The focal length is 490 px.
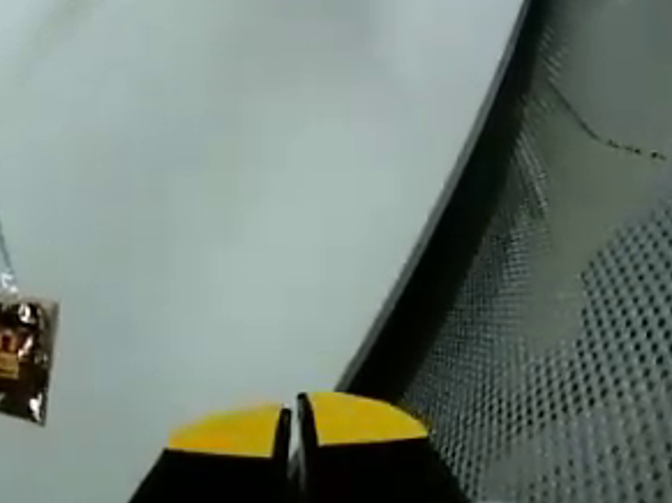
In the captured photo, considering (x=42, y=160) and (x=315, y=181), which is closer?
(x=315, y=181)

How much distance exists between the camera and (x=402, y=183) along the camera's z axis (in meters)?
0.196

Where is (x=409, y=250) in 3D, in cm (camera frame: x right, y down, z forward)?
(2.8, 0.0, 18.7)

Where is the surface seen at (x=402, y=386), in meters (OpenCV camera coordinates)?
(0.029, 0.057, 0.200)

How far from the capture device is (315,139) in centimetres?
21.0

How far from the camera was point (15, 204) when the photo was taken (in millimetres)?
239

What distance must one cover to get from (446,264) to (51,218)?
0.201 m

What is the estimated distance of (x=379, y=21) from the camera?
0.223 meters

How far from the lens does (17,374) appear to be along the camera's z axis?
0.203 m

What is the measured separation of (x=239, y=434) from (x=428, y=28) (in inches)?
7.89

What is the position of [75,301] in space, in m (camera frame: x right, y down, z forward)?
(-0.124, 0.028, 0.211)

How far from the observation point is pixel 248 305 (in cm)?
19.4

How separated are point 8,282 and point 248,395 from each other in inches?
5.98

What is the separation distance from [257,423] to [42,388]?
6.39 inches

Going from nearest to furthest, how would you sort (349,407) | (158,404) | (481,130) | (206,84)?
(349,407) < (158,404) < (481,130) < (206,84)

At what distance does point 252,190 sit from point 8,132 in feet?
0.628

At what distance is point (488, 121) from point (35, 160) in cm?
25.1

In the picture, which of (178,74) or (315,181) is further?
(178,74)

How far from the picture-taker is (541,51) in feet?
0.678

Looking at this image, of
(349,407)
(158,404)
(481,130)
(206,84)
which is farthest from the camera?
(206,84)

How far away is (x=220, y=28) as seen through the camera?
0.245 m

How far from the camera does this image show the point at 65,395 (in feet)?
0.645

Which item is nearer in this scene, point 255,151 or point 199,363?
point 199,363
